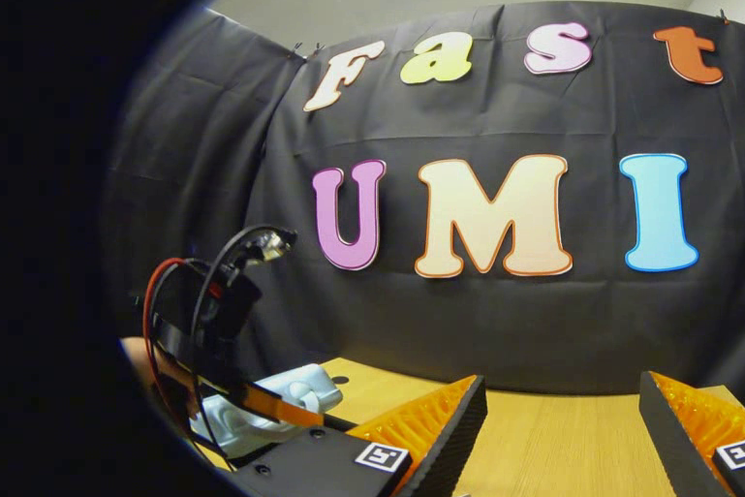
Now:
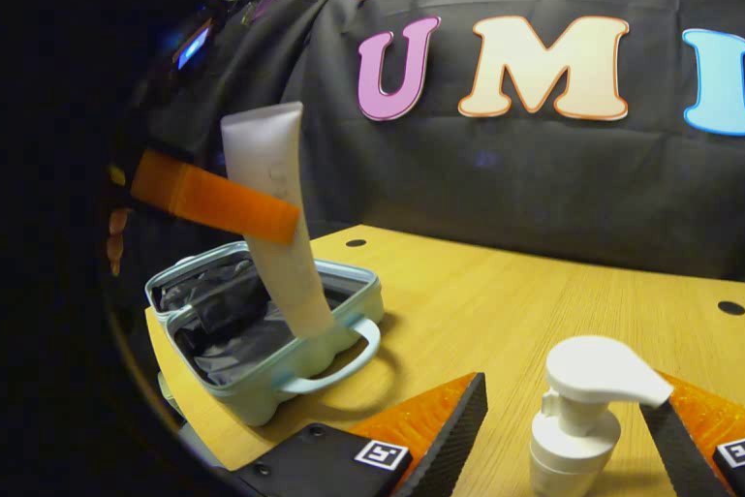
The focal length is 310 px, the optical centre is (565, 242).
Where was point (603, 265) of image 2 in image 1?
[568, 396]
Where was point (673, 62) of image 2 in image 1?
[612, 201]
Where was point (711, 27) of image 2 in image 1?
[647, 149]
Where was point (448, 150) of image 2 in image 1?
[411, 303]
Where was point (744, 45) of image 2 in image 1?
[680, 163]
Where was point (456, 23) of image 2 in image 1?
[402, 165]
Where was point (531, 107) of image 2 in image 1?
[482, 267]
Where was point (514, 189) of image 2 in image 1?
[478, 339]
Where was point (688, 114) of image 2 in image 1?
[629, 258]
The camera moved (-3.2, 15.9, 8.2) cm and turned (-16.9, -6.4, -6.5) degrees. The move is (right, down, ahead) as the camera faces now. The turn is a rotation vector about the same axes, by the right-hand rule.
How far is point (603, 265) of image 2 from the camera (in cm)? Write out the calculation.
Same point in image 1: (568, 396)
Lens distortion: too large to triangulate
Depth by eye ≈ 69.2 cm
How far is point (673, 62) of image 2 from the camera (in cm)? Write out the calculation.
Same point in image 1: (612, 201)
Lens distortion: too large to triangulate
Depth by eye ≈ 53.5 cm
